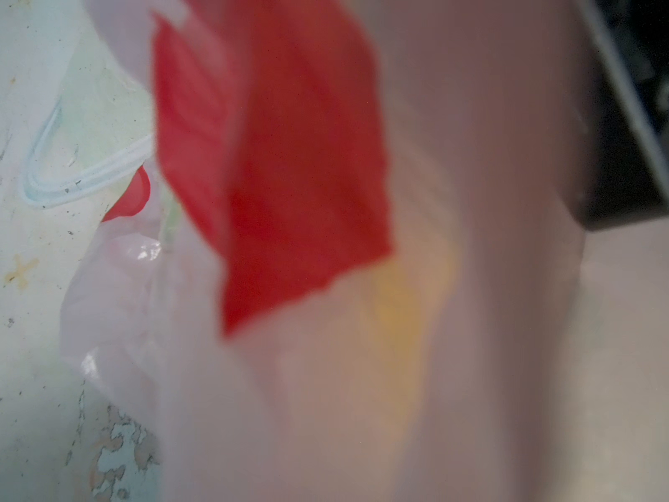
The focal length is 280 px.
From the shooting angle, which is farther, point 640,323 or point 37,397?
point 37,397

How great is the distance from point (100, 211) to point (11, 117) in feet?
0.353

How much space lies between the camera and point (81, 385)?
0.507ft

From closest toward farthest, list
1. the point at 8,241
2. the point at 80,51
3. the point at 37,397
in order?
the point at 37,397 < the point at 8,241 < the point at 80,51

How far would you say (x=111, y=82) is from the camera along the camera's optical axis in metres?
0.205

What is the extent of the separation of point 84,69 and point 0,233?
0.396ft

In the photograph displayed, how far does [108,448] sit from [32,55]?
268 mm

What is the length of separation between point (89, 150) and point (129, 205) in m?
0.050

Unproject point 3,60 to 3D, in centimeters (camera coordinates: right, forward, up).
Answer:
(-24.9, 22.0, 13.5)

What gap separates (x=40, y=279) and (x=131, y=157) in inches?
3.56

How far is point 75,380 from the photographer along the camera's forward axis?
6.12 inches

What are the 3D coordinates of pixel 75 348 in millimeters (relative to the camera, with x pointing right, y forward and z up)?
(-154, 161, -53)

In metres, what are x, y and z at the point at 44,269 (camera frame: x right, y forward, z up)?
(-0.183, 0.175, -0.010)

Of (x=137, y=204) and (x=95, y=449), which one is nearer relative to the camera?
(x=95, y=449)

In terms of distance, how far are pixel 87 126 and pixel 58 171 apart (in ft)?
0.112

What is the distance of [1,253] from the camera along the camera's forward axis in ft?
0.591

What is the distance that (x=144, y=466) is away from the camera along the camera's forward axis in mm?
141

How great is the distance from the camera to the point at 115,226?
0.180m

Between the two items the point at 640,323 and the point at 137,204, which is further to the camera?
the point at 137,204

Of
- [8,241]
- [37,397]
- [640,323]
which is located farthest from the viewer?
[8,241]

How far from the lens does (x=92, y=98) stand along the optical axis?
20.3cm

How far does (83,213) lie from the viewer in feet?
0.594

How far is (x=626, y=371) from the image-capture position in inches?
5.07
